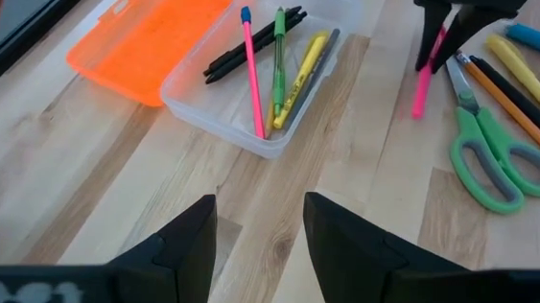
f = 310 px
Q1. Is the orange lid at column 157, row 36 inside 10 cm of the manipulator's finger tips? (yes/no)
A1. no

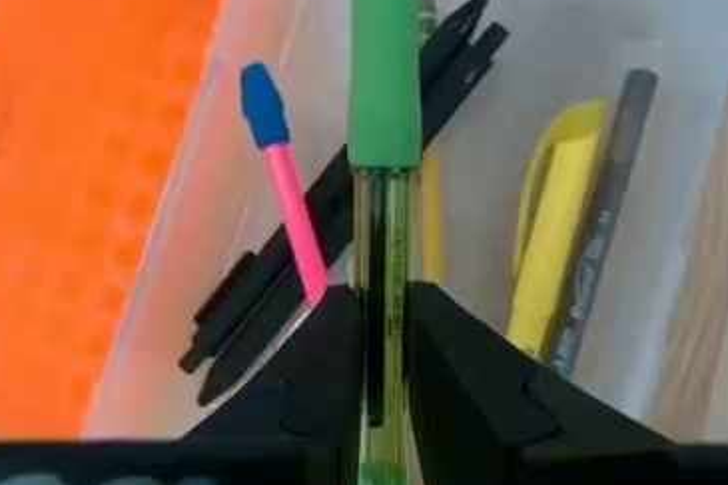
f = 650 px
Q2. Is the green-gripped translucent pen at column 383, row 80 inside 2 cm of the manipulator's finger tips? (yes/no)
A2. no

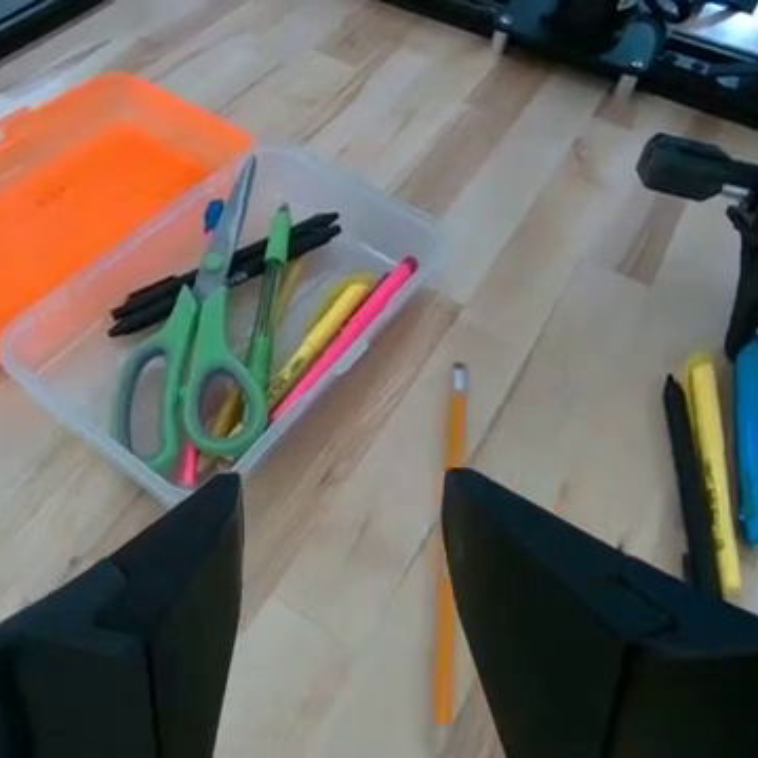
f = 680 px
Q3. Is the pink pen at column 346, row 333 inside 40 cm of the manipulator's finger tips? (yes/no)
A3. yes

